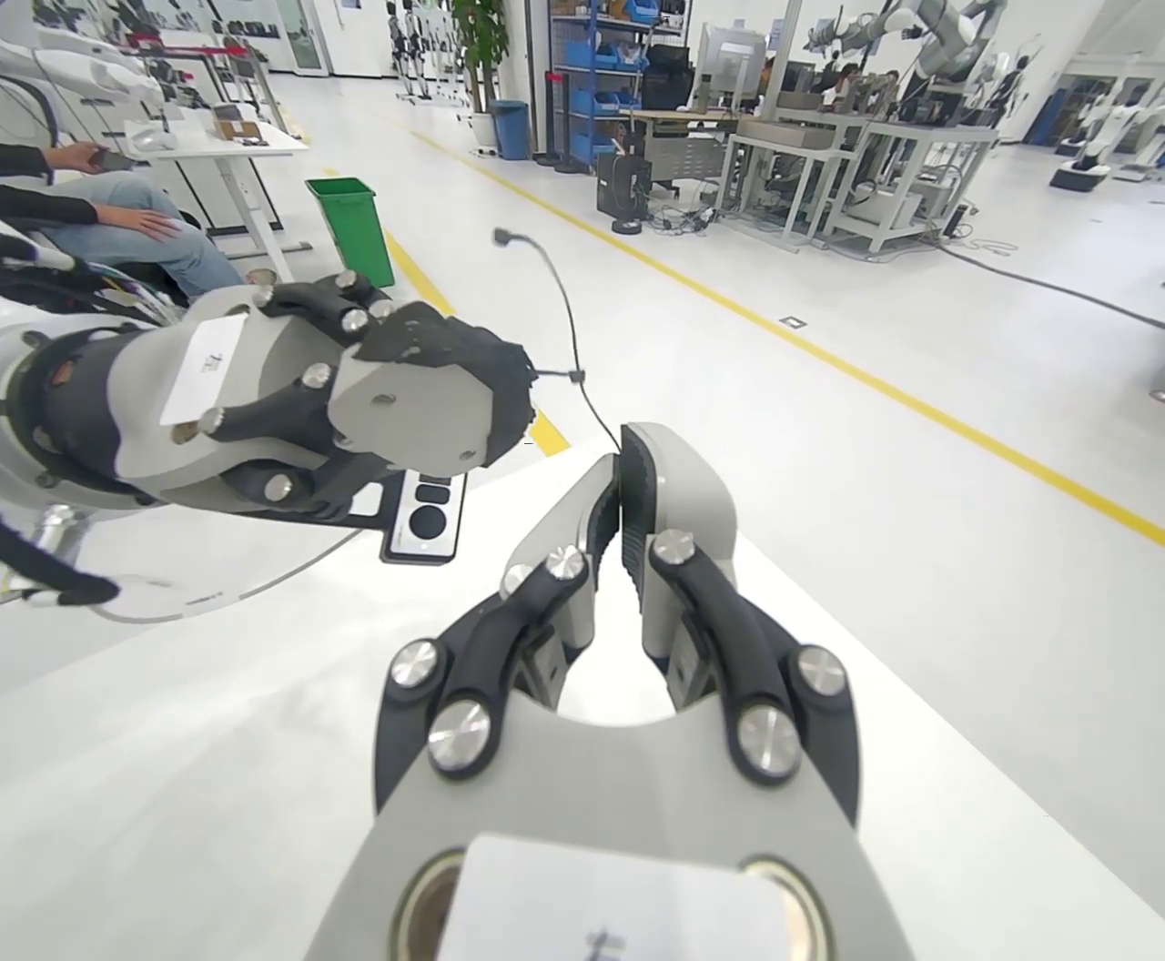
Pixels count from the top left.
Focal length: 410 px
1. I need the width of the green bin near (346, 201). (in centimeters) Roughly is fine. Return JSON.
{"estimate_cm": 23}
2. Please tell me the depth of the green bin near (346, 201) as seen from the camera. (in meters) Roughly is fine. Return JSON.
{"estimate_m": 1.91}
